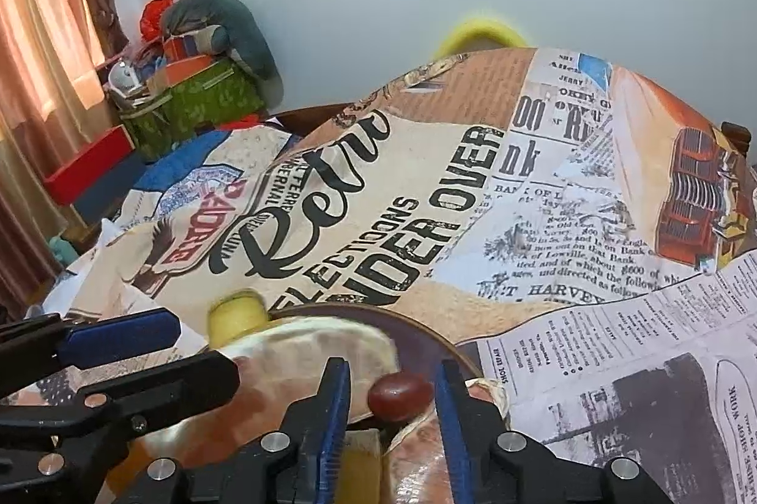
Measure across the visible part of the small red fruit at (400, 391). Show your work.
Real span ≈ 2.2 cm
Endpoints: (400, 371), (400, 424)
Span in pixels = 424 − 371 = 53 px
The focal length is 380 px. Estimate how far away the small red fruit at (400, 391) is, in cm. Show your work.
Depth = focal length × real span ÷ span in pixels = 380 × 2.2 ÷ 53 = 15.8 cm
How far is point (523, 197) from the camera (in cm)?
30.6
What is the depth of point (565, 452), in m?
0.135
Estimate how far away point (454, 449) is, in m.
0.081
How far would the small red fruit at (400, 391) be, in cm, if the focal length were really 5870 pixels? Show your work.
Depth = focal length × real span ÷ span in pixels = 5870 × 2.2 ÷ 53 = 243.7 cm
